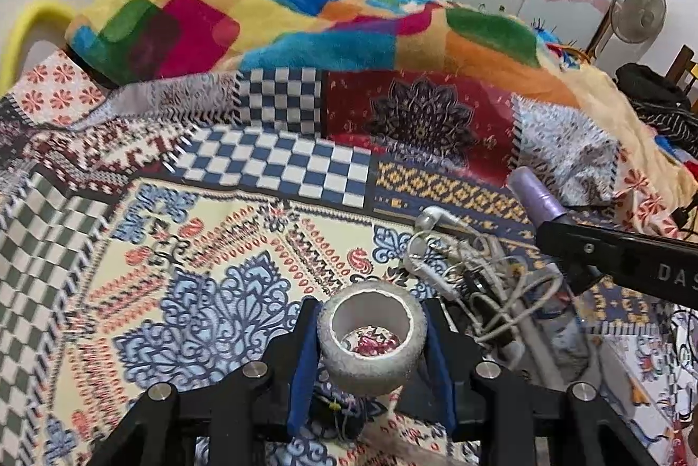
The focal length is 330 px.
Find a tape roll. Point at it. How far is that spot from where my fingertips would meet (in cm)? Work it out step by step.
Where the fingertips would meet: at (372, 311), depth ~ 13.1 cm
Tape roll: at (382, 304), depth ~ 11.5 cm
Ahead = object depth - fingertip depth = 11.5 - 13.1 = -1.6 cm
Right of the fingertips ~ 0.4 cm
Down from the fingertips ~ -0.7 cm
Total distance = sqrt(ahead**2 + right**2 + down**2) = sqrt((-1.6)**2 + 0.4**2 + (-0.7)**2) = 1.8 cm
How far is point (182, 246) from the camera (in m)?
0.17
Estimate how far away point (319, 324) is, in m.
0.10
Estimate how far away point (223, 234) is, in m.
0.18
